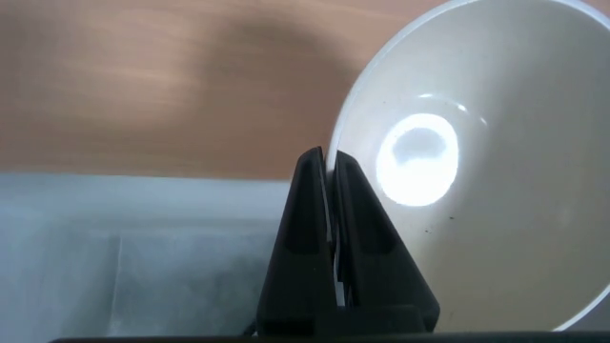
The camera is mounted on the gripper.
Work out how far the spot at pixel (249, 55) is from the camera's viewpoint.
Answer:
I'd estimate 21.2 centimeters.
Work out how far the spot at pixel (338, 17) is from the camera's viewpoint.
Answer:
I'd estimate 24.1 centimeters.
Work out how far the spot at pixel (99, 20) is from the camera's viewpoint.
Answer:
I'd estimate 18.4 centimeters.
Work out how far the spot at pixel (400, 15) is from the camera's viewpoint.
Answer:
I'd estimate 25.5 centimeters.
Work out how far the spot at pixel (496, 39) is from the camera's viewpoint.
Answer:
I'd estimate 13.6 centimeters.
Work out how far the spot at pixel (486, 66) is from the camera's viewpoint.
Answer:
I'd estimate 15.0 centimeters.
